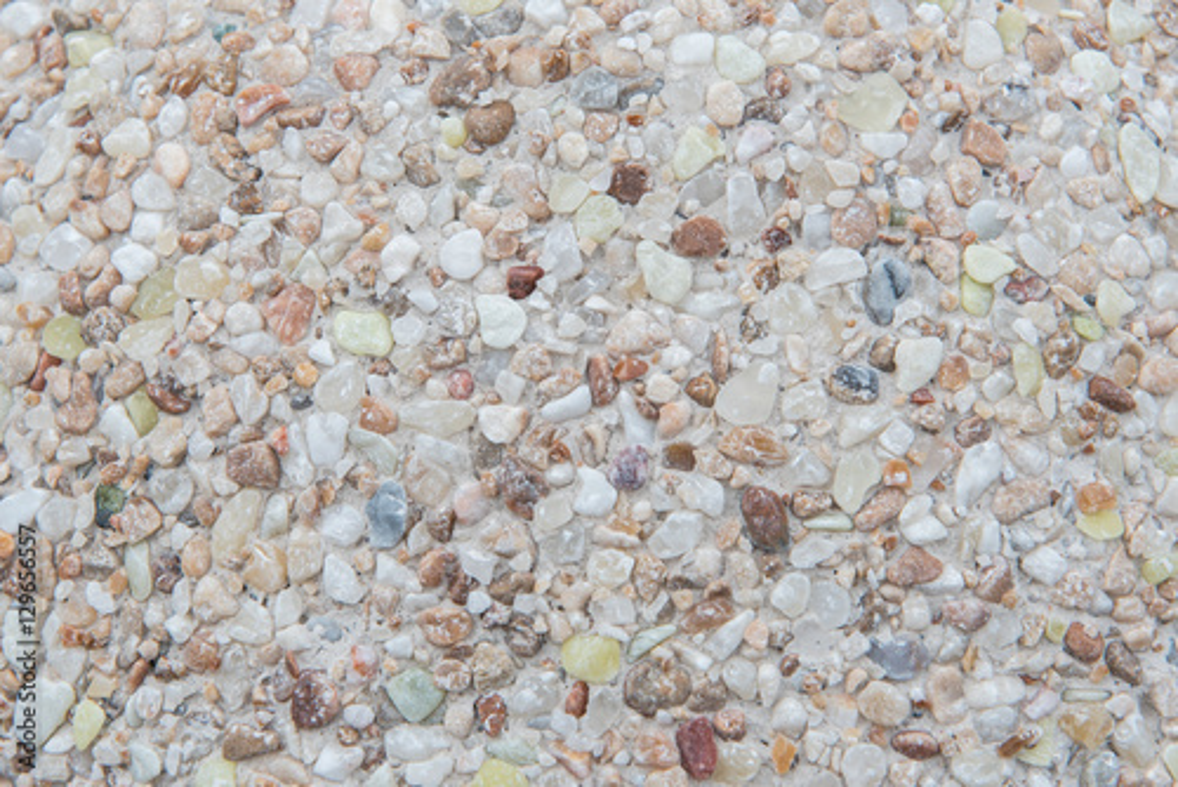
<question>What distance separates the brown pebble located at (752, 446) from the camera? No need to be exact. Answer in a sentence.</question>
<answer>The depth is 21 cm.</answer>
<question>How far back from the lens is pixel (331, 543)? No need to be exact. Answer in a sentence.</question>
<answer>It's about 21 cm away.</answer>
<question>How far do you reckon pixel (484, 474) is from pixel (34, 557)? No need to be exact. Answer in a sentence.</question>
<answer>It's about 7 cm.</answer>
